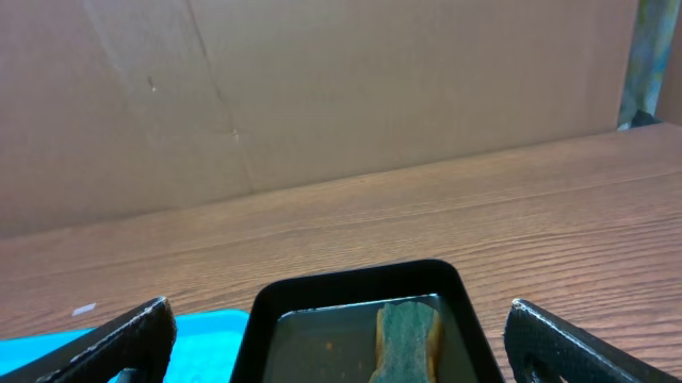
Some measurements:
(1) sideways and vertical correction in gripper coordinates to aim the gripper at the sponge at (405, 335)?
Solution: It's 5 centimetres right and 14 centimetres down in the gripper's frame.
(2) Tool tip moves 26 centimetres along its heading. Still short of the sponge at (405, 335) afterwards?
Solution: No
